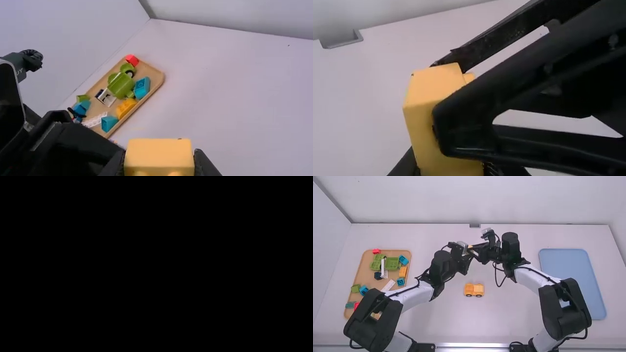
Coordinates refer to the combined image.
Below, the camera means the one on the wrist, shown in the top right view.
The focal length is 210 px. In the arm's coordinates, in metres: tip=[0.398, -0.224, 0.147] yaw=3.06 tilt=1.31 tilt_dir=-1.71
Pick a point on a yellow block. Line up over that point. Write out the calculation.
Yellow block: at (420, 124)
Spot straight below the gripper: (457, 141)
Error right in the picture ≈ -0.017 m
Error up in the picture ≈ -0.013 m (measured in the arm's xy plane; from this camera angle, the point appears above the landing spot)
Picture right, in the arm's axes = (cos(yaw), sin(yaw)) = (cos(3.06), sin(3.06)) = (-0.997, 0.082)
Picture up, in the arm's axes = (-sin(yaw), cos(yaw)) = (-0.082, -0.997)
Move = error right × picture right + error up × picture up = -0.017 × (-0.997, 0.082) + (-0.013) × (-0.082, -0.997) = (0.018, 0.012) m
New position = tip + move = (0.398, -0.224) + (0.018, 0.012) = (0.416, -0.212) m
Distance to move = √(0.018² + 0.012²) = 0.022 m
Lined up already (within 0.02 m)? 0.022 ≥ 0.02, so no
